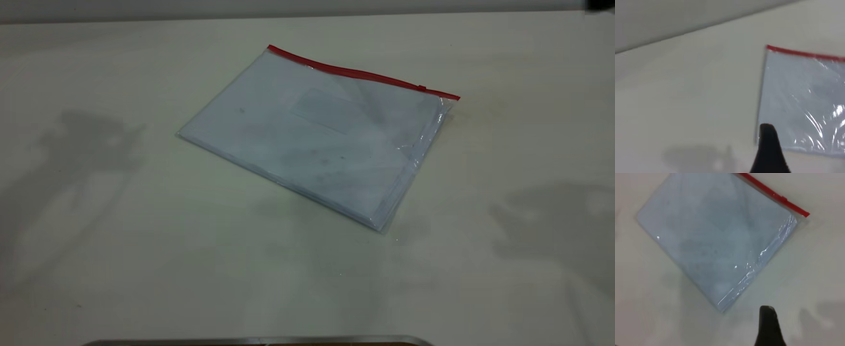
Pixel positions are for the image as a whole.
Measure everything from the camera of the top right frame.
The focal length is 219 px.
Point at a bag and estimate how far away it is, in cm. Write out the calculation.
Pixel: (802, 104)
Edge pixels: (799, 151), (811, 53)
Span in the image = √((811 − 799)² + (151 − 53)²) = 99 px
Physical span ≈ 23.3 cm
Distance from the camera = focal length × physical span ÷ span in the image = 219 × 23.3 ÷ 99 = 51.5 cm
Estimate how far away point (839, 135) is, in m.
0.477
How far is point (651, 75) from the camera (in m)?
0.481
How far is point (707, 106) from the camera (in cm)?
47.1
